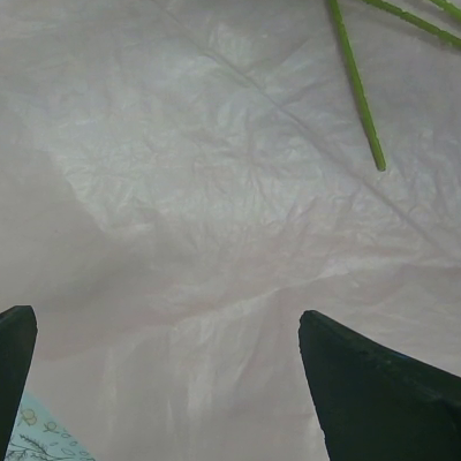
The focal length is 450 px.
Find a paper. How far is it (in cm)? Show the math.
Pixel: (136, 160)
Opposite edges: (69, 429), (420, 35)
Size in the image = sqrt((420 - 69)^2 + (429 - 35)^2) = 528 px
Real size ≈ 34.7 cm
Distance from the camera = focal length * real size / size in the image = 450 * 34.7 / 528 = 29.6 cm
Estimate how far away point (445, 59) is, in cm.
28.7
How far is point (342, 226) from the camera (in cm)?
30.9
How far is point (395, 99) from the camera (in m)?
0.293
